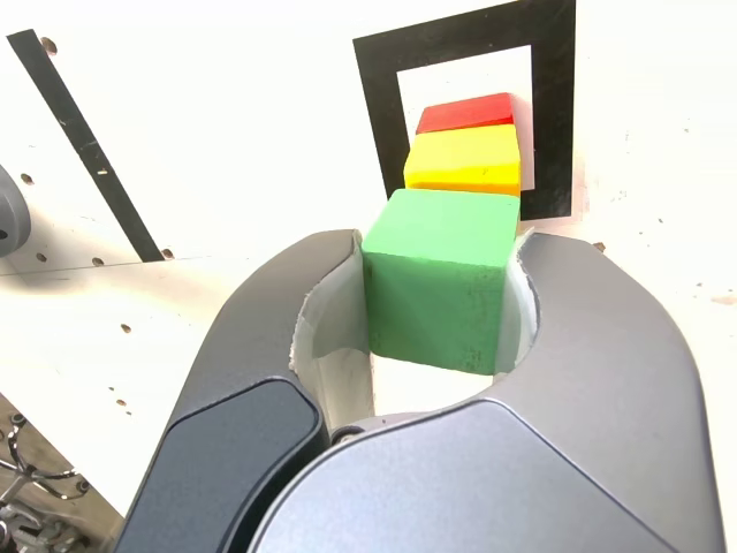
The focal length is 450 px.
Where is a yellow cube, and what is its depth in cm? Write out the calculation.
Pixel: (462, 160)
Edge pixels: (408, 160), (519, 160)
Size in pixels = 519 - 408 = 111 px
Actual size ≈ 4.0 cm
Depth = focal length · actual size / size in pixels = 450 · 4.0 / 111 = 16.2 cm
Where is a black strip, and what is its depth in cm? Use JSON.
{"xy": [31, 54], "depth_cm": 24.8}
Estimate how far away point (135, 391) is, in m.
0.428
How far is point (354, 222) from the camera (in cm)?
27.0
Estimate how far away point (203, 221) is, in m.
0.292
